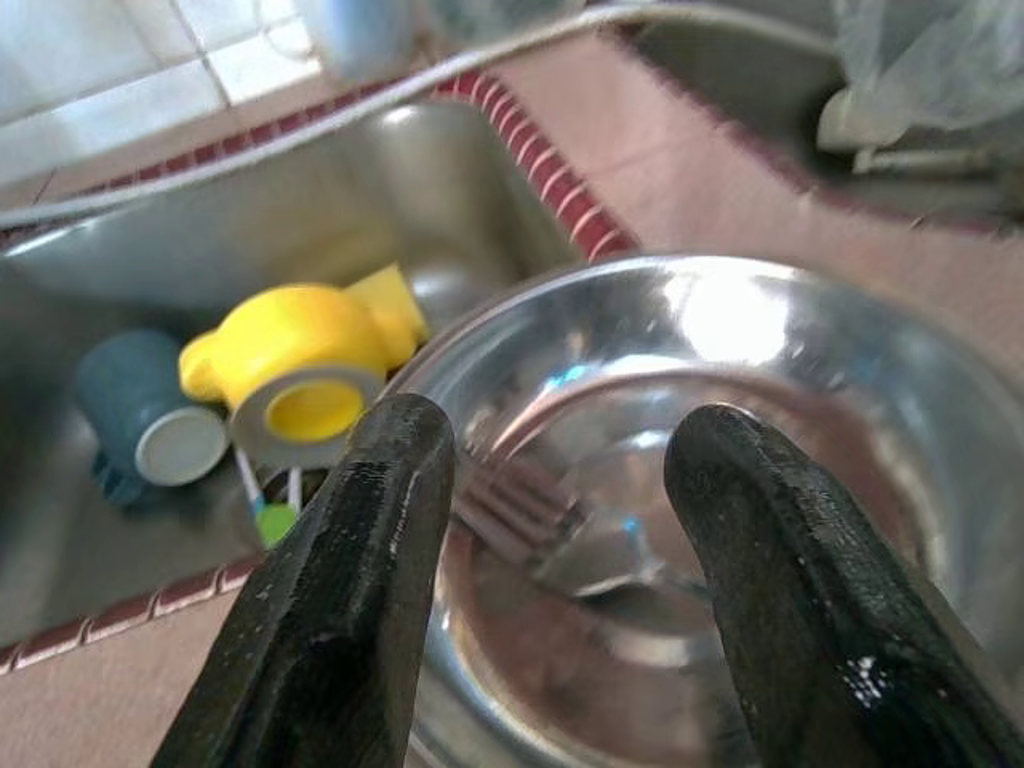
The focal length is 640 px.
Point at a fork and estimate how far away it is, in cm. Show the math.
Pixel: (535, 524)
Opposite edges: (553, 587), (592, 514)
Size in the image = sqrt((592 - 553)^2 + (587 - 514)^2) = 83 px
Real size ≈ 2.1 cm
Distance from the camera = focal length * real size / size in the image = 640 * 2.1 / 83 = 16.2 cm
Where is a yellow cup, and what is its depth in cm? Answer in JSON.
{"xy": [368, 327], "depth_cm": 40.2}
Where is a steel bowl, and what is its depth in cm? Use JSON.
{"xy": [578, 372], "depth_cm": 18.9}
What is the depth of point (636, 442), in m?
0.179
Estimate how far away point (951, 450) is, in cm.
13.6
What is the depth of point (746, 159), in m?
0.250
